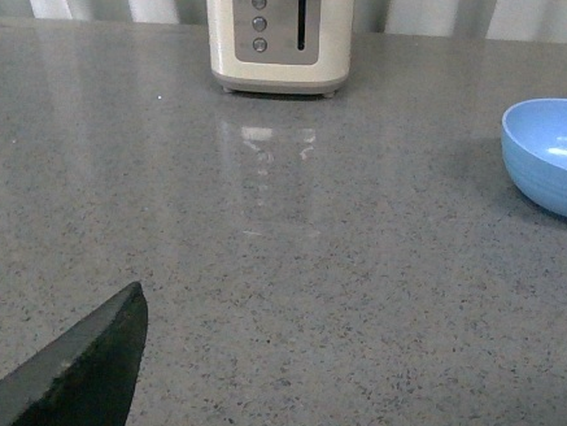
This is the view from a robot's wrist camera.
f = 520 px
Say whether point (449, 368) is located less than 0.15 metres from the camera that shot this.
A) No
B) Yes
A)

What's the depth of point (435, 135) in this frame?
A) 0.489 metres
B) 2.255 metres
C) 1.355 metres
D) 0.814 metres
A)

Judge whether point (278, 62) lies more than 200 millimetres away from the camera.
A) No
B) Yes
B)

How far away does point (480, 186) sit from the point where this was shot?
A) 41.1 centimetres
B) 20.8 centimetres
A)

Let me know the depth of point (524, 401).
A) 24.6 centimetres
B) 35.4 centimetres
A)

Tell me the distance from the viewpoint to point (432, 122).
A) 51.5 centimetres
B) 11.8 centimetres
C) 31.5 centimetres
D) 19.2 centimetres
A)

